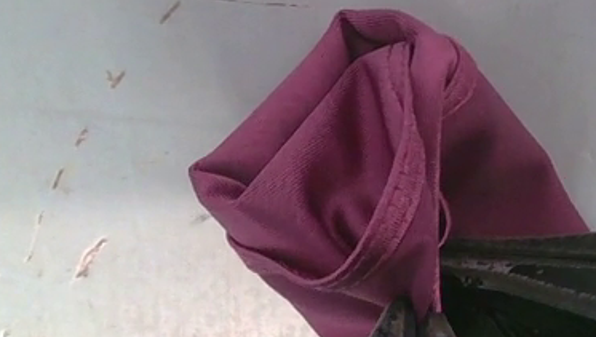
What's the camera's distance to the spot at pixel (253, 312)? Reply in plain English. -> That's 18.5 cm.
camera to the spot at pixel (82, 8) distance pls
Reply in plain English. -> The camera is 16.4 cm from the spot at pixel (82, 8).
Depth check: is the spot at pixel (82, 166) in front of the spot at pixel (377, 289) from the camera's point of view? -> no
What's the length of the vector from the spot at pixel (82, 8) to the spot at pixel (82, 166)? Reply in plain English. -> The distance is about 3.5 cm.
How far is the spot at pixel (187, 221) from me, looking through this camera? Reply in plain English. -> I'd estimate 17.7 cm.
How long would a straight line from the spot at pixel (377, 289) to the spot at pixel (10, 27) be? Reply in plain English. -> Straight line: 9.6 cm.
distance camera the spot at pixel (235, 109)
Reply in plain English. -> The depth is 17.3 cm.
